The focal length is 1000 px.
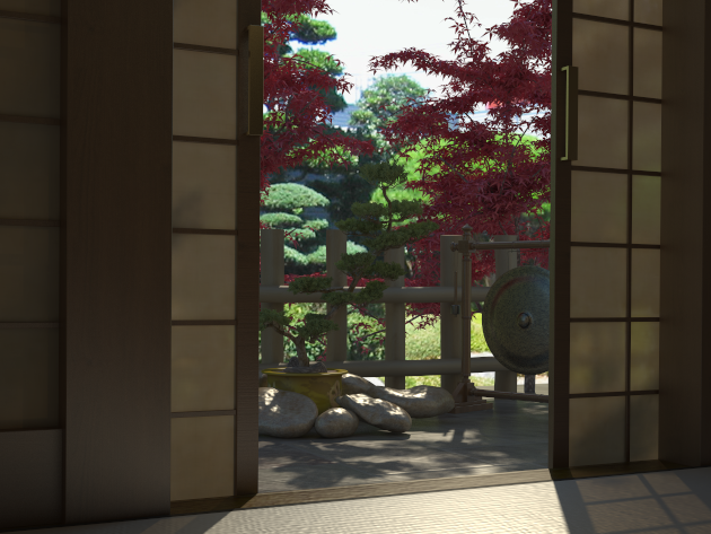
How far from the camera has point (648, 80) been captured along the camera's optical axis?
11.4ft

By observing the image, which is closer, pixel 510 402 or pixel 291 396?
pixel 291 396

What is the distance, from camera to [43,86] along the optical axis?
2.45m

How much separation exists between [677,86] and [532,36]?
3.45 metres

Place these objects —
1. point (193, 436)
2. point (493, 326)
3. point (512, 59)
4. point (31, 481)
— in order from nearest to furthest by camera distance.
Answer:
point (31, 481) → point (193, 436) → point (493, 326) → point (512, 59)

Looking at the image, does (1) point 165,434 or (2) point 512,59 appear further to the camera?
(2) point 512,59

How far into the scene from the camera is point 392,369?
5832 mm

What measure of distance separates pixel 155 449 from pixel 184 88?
3.20 ft

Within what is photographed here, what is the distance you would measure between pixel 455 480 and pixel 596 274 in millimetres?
867

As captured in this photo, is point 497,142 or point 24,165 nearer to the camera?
point 24,165

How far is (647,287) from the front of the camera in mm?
3465

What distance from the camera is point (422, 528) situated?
2347 millimetres

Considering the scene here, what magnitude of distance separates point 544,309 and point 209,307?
2.94 m

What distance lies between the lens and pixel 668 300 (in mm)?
3434

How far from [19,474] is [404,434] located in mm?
2583

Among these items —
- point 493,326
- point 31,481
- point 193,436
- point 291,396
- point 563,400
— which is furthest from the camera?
point 493,326

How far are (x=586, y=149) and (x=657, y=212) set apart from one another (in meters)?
0.37

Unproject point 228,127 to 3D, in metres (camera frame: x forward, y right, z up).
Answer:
(2.78, -0.35, 0.39)

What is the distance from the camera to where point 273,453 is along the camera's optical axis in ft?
13.4

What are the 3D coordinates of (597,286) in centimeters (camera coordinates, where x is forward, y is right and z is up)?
(337, 81, -7)

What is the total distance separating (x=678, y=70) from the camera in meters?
3.42

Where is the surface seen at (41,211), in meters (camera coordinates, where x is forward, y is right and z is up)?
(2.43, -0.77, 0.14)

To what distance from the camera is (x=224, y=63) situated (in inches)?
109
